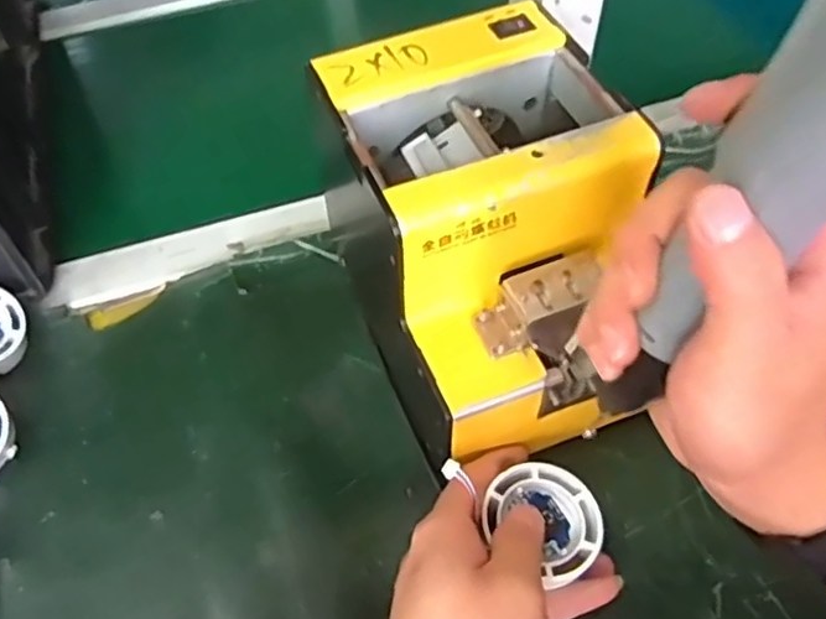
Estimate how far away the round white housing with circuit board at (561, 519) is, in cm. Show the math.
Edges: (495, 477), (595, 561)
Real span ≈ 6.0 cm
Span in the image = √((595 − 495)² + (561 − 477)²) = 131 px
Focal length ≈ 720 px
Depth = focal length × real span / span in the image = 720 × 6.0 / 131 = 33.0 cm
